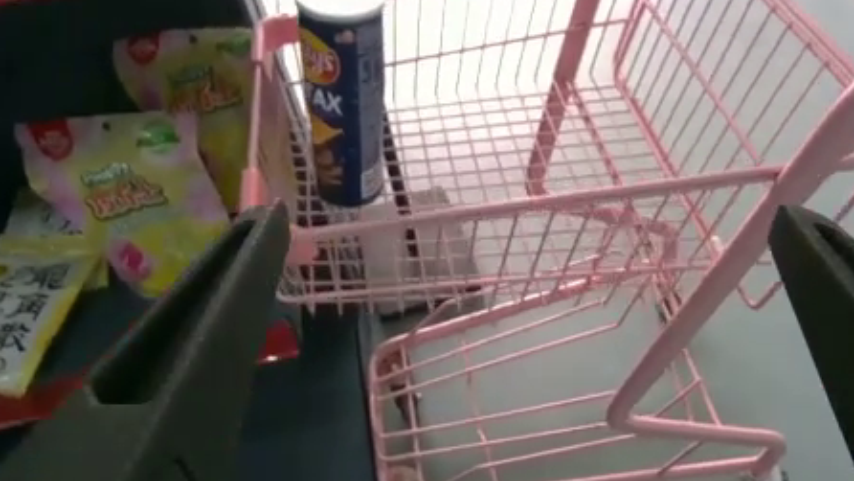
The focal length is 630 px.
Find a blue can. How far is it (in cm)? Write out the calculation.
Location: (341, 100)
Opposite edges: (305, 89), (383, 89)
Size in the image = 383 - 305 = 78 px
True size ~ 6.5 cm
Depth = focal length * true size / size in the image = 630 * 6.5 / 78 = 52.5 cm
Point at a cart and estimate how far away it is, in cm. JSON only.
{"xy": [720, 282], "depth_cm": 51.1}
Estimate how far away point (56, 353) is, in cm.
63.9
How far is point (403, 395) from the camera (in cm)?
108.1
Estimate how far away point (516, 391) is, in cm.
116.7
